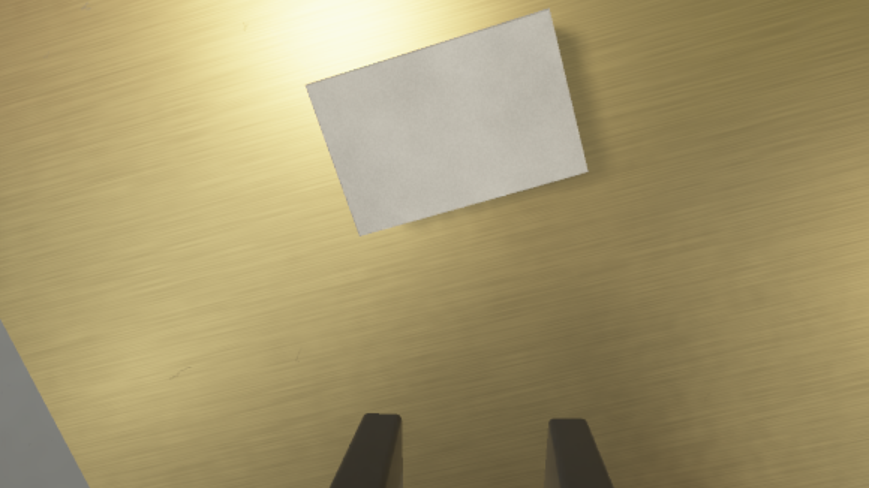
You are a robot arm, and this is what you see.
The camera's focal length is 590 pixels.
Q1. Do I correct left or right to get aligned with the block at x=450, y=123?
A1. left

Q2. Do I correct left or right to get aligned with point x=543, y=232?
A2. right

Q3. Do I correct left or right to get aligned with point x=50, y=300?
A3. left

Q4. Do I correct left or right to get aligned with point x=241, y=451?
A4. left

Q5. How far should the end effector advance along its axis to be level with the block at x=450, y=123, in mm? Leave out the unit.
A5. 118

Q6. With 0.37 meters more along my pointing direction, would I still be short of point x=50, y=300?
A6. nope

